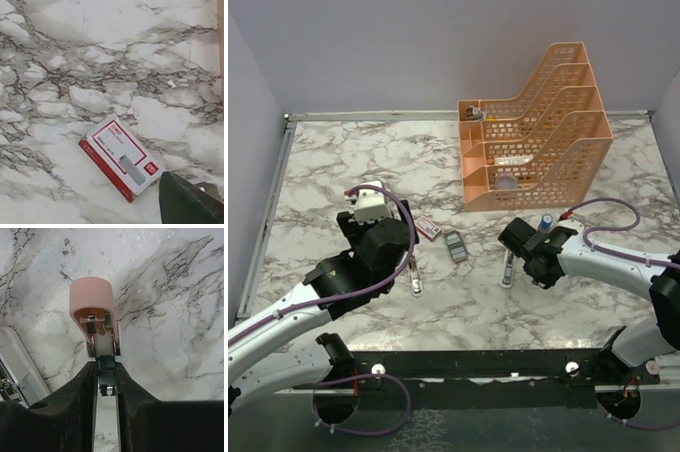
**Question:** I'm trying to figure out if the red box at <122, 158> or pixel <129, 57> is closer to the camera. Which? Tell me briefly.
**Answer:** The red box at <122, 158>.

**Question:** Judging from the image, how far is the red box at <122, 158> from pixel <59, 55>? Tell me briefly.
**Answer:** They're about 0.119 metres apart.

**Question:** Pixel <48, 192> or pixel <174, 1>: which one is farther away from the camera? Tell me briefly.
**Answer:** Pixel <174, 1>.

**Question:** Which is closer to the camera if you compare pixel <52, 216> and pixel <59, 55>? Tell me briefly.
**Answer:** Pixel <52, 216>, it seems.

**Question:** Where along the depth axis is pixel <215, 135>, counting from the camera? Tell me briefly.
**Answer:** Depth: 0.416 metres.

**Question:** I'm wondering how far pixel <129, 57> is from pixel <137, 126>. Tell me briefly.
**Answer:** About 0.072 metres apart.

**Question:** Are the camera and pixel <137, 126> separated by more than 0.21 metres? Answer yes or no.
**Answer:** Yes

